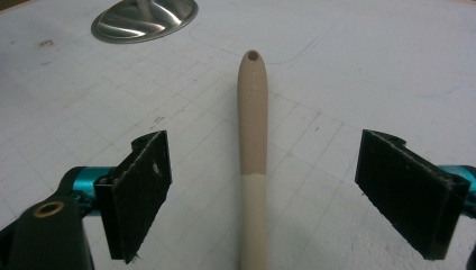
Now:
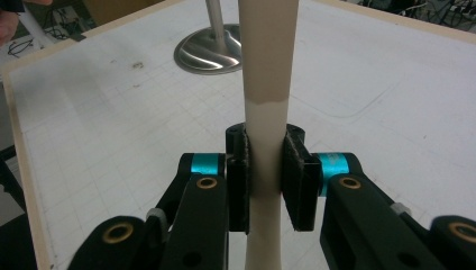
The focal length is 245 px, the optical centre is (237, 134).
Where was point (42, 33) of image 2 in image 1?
out of view
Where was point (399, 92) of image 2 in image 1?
[330, 36]
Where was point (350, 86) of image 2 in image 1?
[284, 35]
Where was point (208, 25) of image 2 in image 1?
out of view
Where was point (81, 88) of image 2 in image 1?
out of view
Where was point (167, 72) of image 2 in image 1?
[84, 46]
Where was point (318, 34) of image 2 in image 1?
out of view
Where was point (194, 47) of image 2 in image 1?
[113, 19]
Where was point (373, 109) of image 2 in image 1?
[308, 53]
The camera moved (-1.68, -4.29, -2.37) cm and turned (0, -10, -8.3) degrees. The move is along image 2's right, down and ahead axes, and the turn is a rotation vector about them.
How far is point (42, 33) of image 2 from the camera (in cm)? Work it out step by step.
Match in image 1: out of view, so can't triangulate
Depth ~ 176.8 cm
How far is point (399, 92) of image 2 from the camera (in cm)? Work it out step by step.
Match in image 1: (330, 36)
Lens distortion: small
Corrected for the turn = (330, 36) rotated by (0, 10, 8.3) degrees = (398, 46)
Shift in y = 46 - 92 = -46 px
Pixels from centre = 46 - 134 = -88 px
Depth = (focal length * move down - pixels from centre * move ahead) / shift = (245 * (-4.29) - (-88) * (-2.37)) / (-46) = (-1051.05 - 208.56) / (-46) = -1259.61 / (-46) = 27.4 cm
